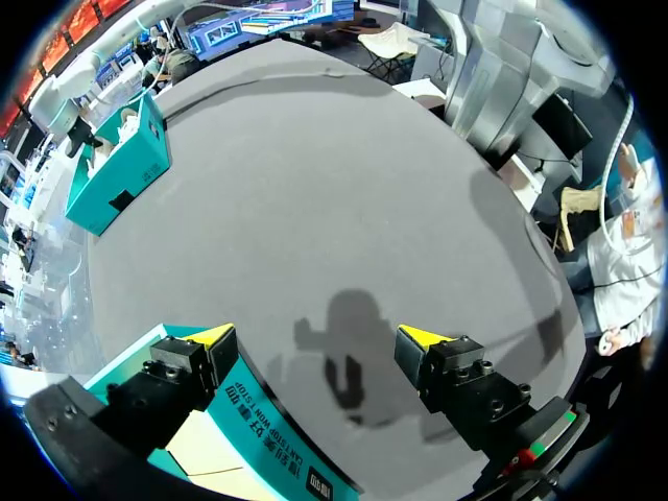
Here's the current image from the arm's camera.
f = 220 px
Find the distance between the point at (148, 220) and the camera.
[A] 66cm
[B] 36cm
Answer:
B
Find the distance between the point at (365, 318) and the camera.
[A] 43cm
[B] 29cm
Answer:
B
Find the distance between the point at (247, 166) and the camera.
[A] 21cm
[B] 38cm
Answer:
B
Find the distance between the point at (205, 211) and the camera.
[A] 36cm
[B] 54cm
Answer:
A
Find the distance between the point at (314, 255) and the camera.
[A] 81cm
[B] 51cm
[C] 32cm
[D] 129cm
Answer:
C
